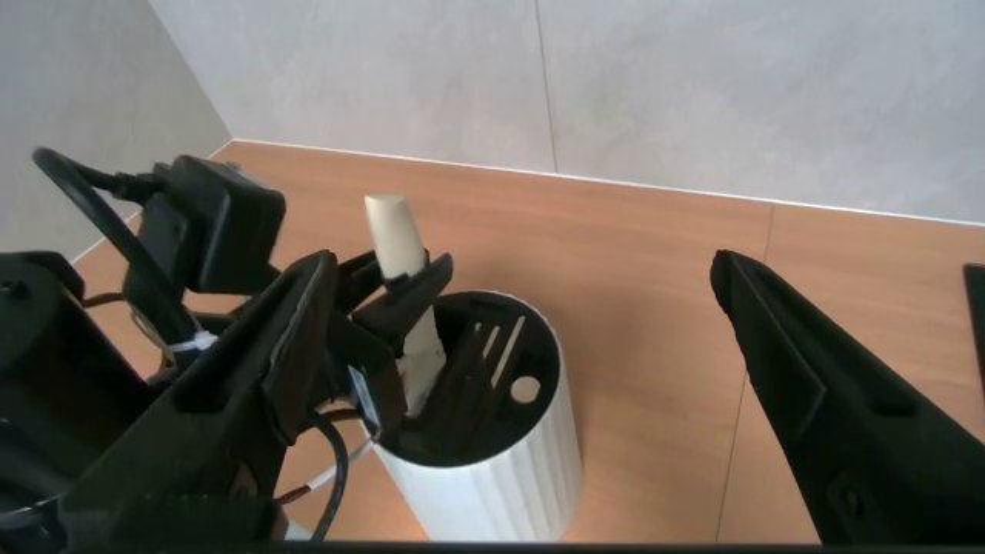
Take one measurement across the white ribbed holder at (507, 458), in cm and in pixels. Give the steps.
Actual span ≈ 14.1 cm
Edges: (425, 527), (571, 406)
Apparent span = sqrt((571 - 425)^2 + (527 - 406)^2) = 190 px
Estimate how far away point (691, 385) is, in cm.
52.6
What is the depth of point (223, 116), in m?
1.115
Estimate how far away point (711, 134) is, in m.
0.659
